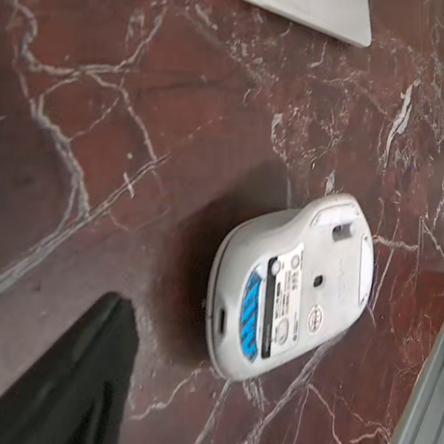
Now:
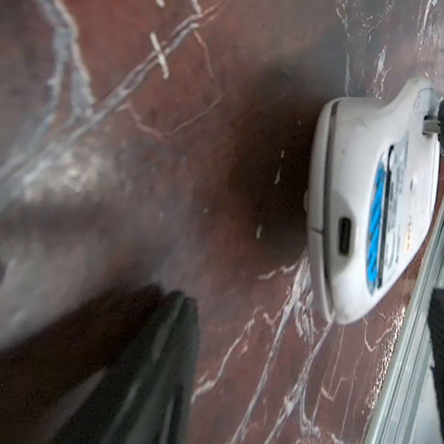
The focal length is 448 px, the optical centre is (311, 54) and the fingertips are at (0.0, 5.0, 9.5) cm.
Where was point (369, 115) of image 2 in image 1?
[258, 235]
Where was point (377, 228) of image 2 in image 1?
[253, 316]
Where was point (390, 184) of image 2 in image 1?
[275, 284]
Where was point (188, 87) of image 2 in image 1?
[147, 202]
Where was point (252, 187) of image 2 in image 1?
[192, 270]
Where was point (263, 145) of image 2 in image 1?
[203, 243]
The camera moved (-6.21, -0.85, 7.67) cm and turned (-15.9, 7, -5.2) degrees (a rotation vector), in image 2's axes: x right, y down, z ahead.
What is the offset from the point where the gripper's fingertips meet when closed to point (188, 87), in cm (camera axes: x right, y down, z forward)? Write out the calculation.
Match in image 1: (147, 202)
Lens distortion: small
Without the rotation = (147, 202) rotated by (15.9, -7, 5.2) degrees = (84, 59)
Shift in x = 84 - 188 = -104 px
Pixels from centre = 84 - 311 = -227 px
Depth = (focal length × move right - pixels from centre × move ahead) / shift = (448 × (-6.21) - (-227) × 7.67) / (-104) = (-2782.08 - (-1741.09)) / (-104) = -1040.99 / (-104) = 10.0 cm
Right of the camera = (x - centre x) × depth / focal length = (188 - 311) × 10.0 / 448 = -2.7 cm
Down from the camera = (y - centre y) × depth / focal length = (87 - 54) × 10.0 / 448 = 0.7 cm
Offset = (right, down, depth) - fingertips = (-2.7, 0.7, 10.0) - (0.0, 5.0, 9.5) = (-2.7, -4.3, 0.5) cm
Would the fingertips close on that exact spot? no
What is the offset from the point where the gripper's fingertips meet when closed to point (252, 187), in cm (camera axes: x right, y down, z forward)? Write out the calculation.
Match in image 1: (192, 270)
Lens distortion: small
Without the rotation = (192, 270) rotated by (15.9, -7, 5.2) degrees = (131, 124)
Shift in x = 131 - 252 = -121 px
Pixels from centre = 131 - 311 = -180 px
Depth = (focal length × move right - pixels from centre × move ahead) / shift = (448 × (-6.21) - (-180) × 7.67) / (-121) = (-2782.08 - (-1380.6)) / (-121) = -1401.48 / (-121) = 11.6 cm
Right of the camera ≈ -1.5 cm
Down from the camera ≈ 3.2 cm
Offset = (right, down, depth) - fingertips = (-1.5, 3.2, 11.6) - (0.0, 5.0, 9.5) = (-1.5, -1.8, 2.1) cm
Would the fingertips close on that exact spot? no
